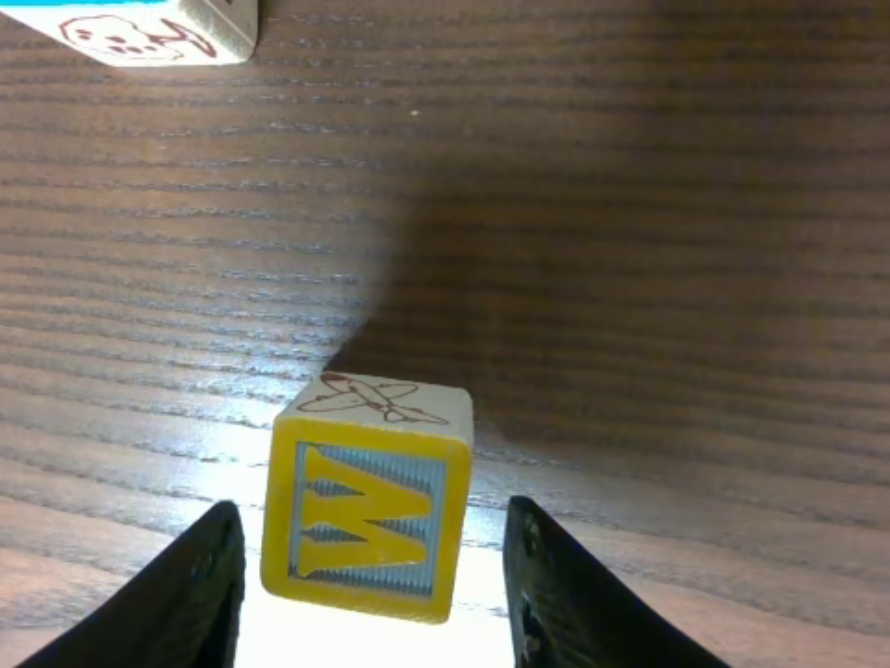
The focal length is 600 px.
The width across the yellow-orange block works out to 0.029 meters.
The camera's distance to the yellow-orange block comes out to 0.087 meters.
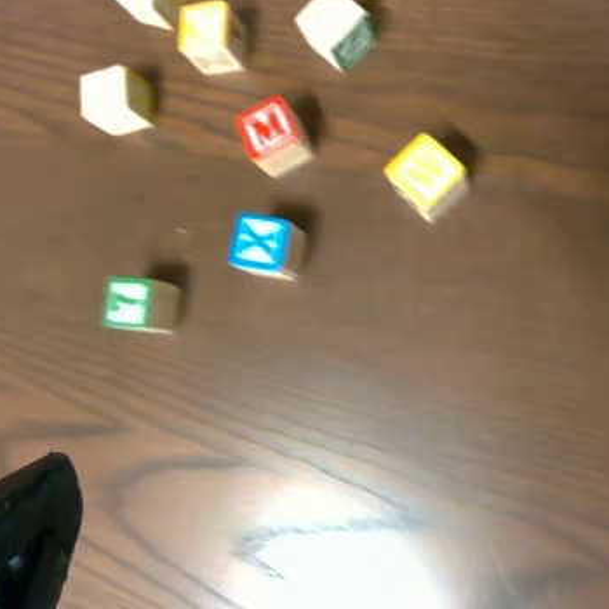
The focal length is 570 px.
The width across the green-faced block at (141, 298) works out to 0.029 meters.
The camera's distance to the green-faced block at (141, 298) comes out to 0.325 meters.
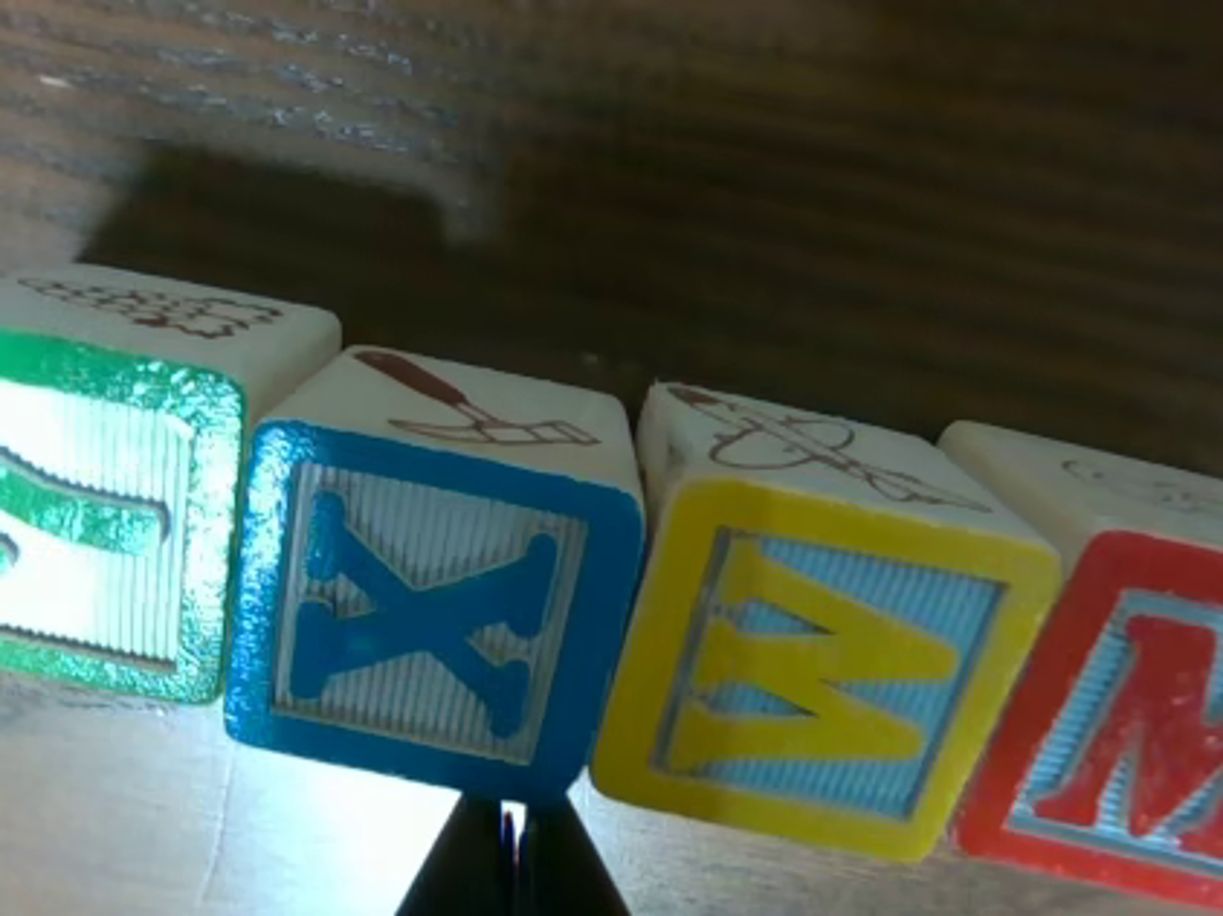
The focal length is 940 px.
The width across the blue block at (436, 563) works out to 0.029 meters.
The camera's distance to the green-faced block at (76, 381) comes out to 0.069 meters.
